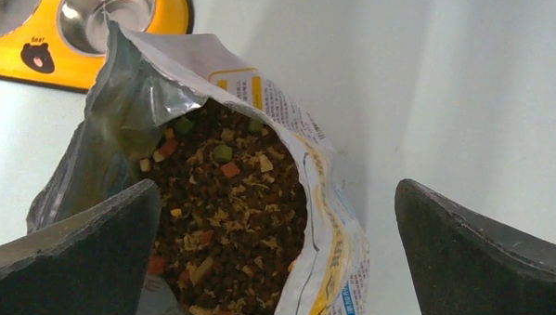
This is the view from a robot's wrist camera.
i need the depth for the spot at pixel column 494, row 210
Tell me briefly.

Looks like 45.6cm.

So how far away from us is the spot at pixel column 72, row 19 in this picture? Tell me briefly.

Its depth is about 54.3cm.

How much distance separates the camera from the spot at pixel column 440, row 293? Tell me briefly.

I'd estimate 11.0cm.

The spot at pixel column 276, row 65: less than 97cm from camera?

yes

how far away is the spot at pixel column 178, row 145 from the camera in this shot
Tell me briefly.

Maybe 35.2cm.

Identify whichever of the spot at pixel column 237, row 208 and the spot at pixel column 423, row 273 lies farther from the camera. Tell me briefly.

I'd go with the spot at pixel column 237, row 208.

